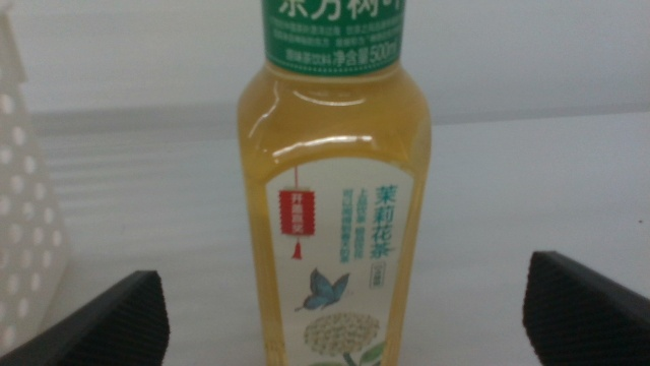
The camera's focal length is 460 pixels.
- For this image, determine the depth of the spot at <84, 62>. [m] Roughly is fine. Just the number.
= 0.38
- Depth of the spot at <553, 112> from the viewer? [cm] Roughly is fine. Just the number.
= 47
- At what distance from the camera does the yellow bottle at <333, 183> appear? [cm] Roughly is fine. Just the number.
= 13
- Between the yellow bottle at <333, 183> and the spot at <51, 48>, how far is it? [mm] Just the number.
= 345
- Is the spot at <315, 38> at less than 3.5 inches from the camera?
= no
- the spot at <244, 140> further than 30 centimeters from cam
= no
